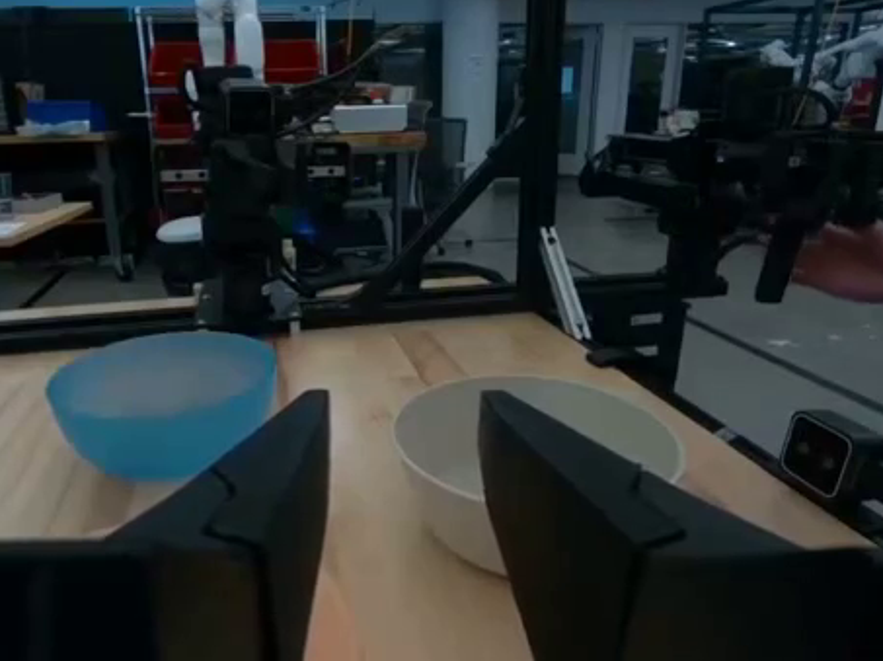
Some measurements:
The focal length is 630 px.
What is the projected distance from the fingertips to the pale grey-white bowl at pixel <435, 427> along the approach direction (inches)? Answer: Roughly 11.7 inches.
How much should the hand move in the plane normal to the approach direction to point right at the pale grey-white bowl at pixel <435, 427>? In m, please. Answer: 0.043 metres to the right, 0.172 metres down.
